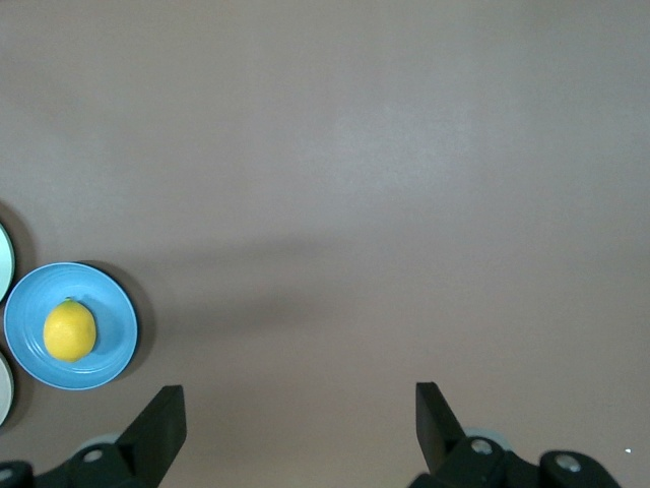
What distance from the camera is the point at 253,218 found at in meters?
0.586

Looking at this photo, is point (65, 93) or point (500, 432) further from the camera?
point (500, 432)

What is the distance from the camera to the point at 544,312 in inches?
23.73

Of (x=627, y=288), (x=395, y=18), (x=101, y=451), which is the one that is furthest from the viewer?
(x=627, y=288)

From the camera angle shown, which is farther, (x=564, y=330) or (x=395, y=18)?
(x=564, y=330)

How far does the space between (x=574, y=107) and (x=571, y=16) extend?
0.406 ft

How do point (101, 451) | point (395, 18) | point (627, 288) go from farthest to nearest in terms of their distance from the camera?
1. point (627, 288)
2. point (395, 18)
3. point (101, 451)

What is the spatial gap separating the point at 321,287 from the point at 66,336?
366 mm

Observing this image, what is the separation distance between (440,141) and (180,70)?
389 mm

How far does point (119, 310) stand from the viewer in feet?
1.942

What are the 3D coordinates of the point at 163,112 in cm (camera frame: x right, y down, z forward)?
(-23.9, -19.3, 56.7)

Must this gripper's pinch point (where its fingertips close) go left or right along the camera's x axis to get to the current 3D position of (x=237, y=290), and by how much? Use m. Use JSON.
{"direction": "left", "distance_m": 0.127}

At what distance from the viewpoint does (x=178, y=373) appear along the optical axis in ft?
2.022

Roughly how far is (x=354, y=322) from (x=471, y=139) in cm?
32.2

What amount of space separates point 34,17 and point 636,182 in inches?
35.48

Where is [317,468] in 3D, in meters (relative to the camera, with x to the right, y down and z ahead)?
(-0.016, 0.363, 0.636)

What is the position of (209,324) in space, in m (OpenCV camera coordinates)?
(-0.182, 0.122, 0.607)

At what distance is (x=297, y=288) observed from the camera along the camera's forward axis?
23.58 inches

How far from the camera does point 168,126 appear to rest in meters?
0.570

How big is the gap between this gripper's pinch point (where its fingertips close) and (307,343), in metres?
0.456

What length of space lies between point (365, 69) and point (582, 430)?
2.161ft

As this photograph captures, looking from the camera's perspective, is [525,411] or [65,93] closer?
[65,93]

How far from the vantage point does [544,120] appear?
0.567 metres

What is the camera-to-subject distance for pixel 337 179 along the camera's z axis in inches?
22.79

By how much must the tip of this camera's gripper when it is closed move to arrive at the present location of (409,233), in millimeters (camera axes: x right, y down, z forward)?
(134, -78, 424)

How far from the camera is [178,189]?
58.1 cm

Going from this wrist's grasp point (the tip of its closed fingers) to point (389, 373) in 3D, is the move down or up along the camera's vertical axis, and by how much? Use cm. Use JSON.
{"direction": "down", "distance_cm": 14.1}
